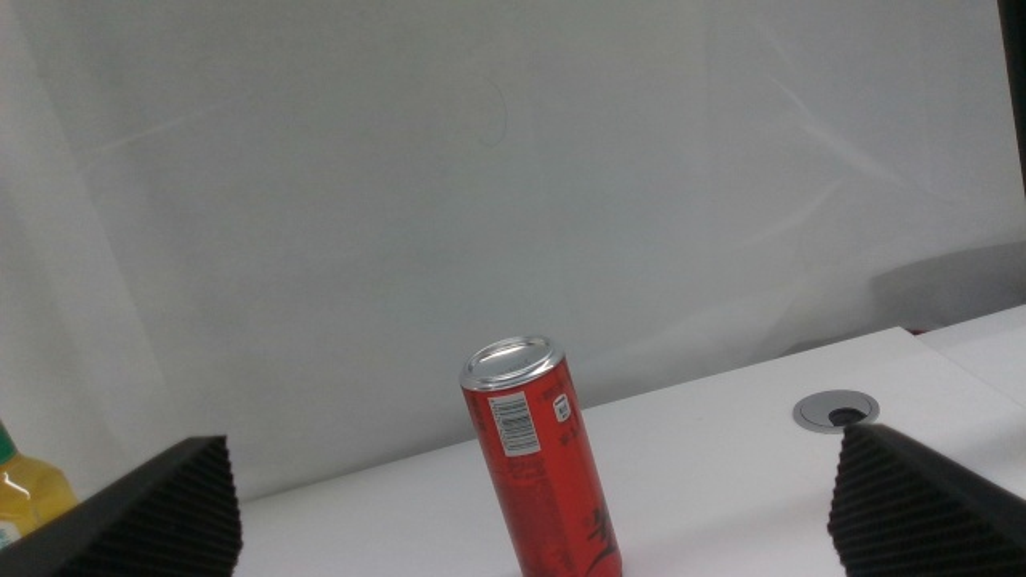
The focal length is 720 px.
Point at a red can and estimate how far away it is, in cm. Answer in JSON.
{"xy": [544, 467], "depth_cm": 34.7}
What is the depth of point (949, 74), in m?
0.592
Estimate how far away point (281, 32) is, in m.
0.521
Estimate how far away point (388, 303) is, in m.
0.586
